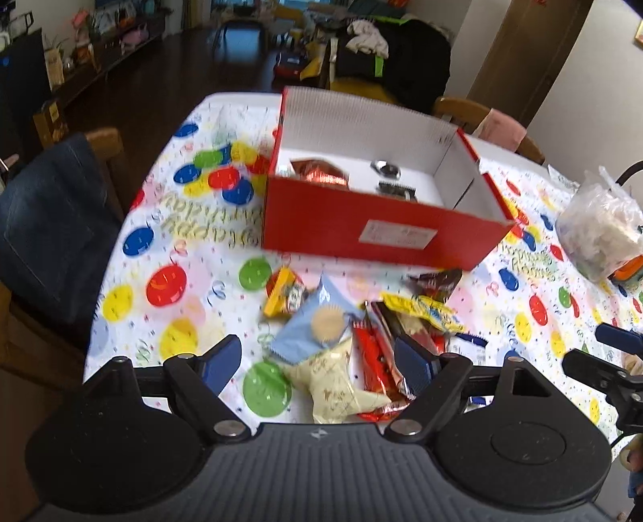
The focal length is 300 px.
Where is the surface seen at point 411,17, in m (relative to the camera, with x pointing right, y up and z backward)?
(0.765, 2.060, -1.743)

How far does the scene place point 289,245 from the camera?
32.6 cm

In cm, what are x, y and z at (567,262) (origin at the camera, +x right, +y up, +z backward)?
(50.8, 1.1, -45.7)

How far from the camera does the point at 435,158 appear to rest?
18.07 inches

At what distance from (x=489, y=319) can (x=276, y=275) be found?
27.3cm

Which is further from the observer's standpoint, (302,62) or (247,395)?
(302,62)

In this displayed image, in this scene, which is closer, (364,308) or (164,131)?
(364,308)

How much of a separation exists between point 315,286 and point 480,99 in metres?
2.509

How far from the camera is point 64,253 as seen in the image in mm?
353

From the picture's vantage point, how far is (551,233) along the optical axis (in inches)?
19.50

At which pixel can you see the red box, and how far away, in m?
(382, 229), 0.300 m

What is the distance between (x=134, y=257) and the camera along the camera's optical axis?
0.968 ft

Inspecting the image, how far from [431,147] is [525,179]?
1.161 ft

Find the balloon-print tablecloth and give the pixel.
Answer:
(168, 256)

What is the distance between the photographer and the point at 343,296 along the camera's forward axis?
292mm

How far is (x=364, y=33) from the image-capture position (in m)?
1.483

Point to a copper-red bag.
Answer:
[319,176]

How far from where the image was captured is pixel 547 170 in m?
0.707

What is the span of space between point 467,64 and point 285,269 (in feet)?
7.654

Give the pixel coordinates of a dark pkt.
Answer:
(396, 188)

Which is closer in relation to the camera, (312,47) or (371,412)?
(371,412)
